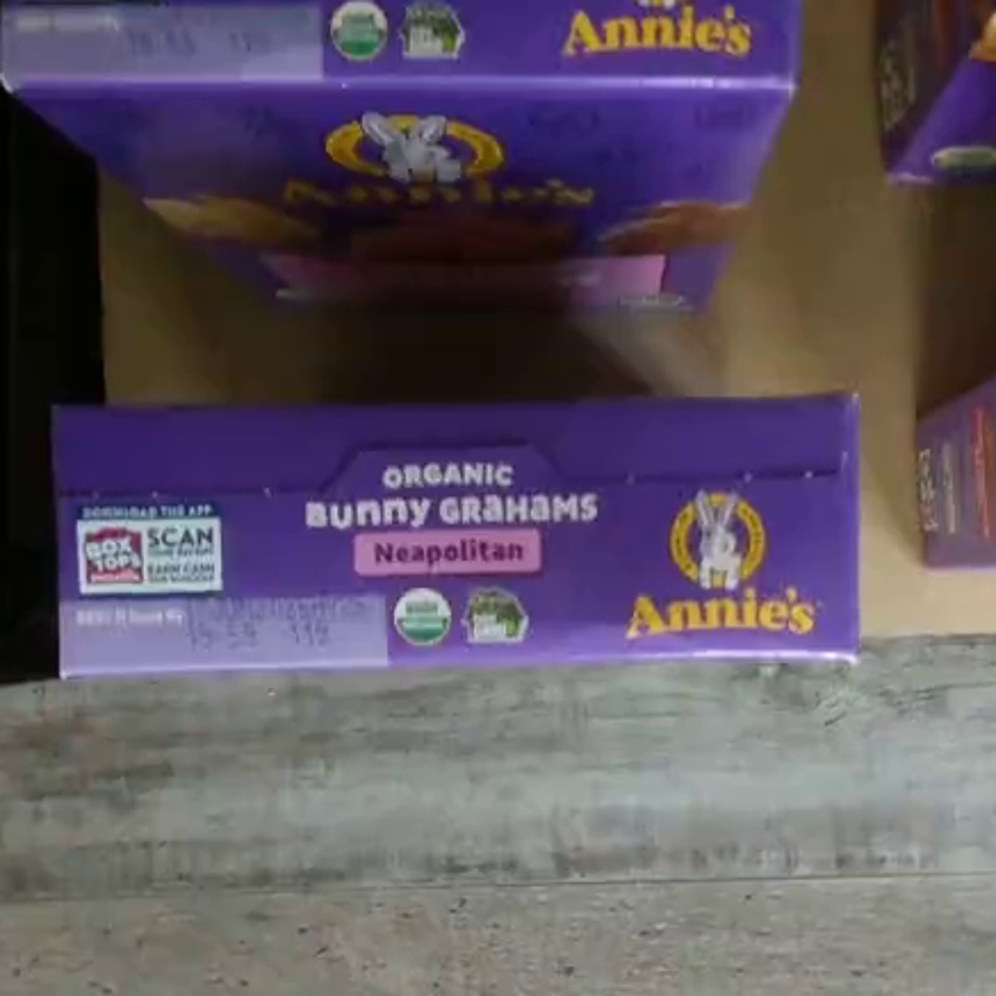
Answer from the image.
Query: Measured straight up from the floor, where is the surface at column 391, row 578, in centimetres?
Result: 27.4
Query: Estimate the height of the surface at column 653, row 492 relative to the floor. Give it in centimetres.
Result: 27.4
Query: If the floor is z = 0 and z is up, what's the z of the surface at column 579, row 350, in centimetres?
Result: 7.4
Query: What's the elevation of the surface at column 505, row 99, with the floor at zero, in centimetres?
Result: 27.0
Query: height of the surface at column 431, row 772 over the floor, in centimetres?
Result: 0.0
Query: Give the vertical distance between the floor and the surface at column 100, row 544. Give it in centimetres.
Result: 27.5
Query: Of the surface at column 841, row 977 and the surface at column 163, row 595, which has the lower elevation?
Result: surface at column 841, row 977
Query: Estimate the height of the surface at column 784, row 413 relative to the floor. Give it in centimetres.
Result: 27.3
